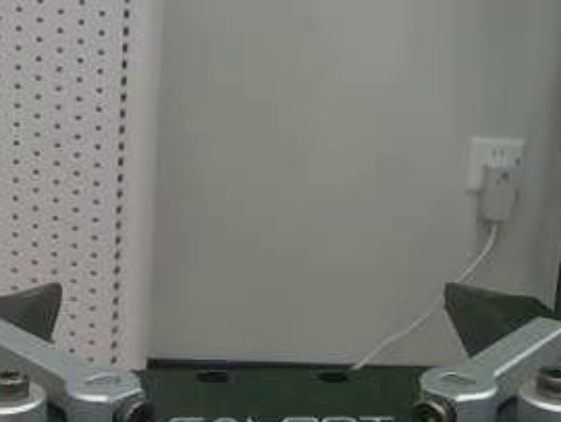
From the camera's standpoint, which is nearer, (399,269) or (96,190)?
(96,190)

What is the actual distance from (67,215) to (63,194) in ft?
0.06

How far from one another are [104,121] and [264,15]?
56.7 centimetres

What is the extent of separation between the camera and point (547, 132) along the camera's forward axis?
1293 millimetres

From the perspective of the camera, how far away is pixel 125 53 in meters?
0.67

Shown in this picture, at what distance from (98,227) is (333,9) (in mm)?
632

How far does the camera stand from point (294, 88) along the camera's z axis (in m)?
1.23

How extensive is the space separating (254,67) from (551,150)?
0.48 metres

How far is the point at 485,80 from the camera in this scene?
125.8 cm

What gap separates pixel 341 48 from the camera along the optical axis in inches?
47.99

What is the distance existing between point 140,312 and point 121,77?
216 mm

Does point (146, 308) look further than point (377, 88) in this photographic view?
No

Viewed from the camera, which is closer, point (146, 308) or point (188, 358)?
point (146, 308)

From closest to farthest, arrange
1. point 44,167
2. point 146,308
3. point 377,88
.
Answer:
point 44,167, point 146,308, point 377,88

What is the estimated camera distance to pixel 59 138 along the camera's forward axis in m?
0.68

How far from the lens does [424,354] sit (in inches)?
54.05

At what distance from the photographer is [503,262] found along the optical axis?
1344mm

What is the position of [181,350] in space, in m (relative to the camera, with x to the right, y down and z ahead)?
(-0.158, 0.218, 1.321)

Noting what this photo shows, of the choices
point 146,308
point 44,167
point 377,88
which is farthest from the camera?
point 377,88

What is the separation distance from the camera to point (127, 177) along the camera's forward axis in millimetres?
701

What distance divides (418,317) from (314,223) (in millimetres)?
230

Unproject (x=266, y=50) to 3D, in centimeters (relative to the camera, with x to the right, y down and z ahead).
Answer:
(-2.0, -23.9, 120.6)

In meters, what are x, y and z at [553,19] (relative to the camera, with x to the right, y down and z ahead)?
(0.412, -0.290, 1.245)
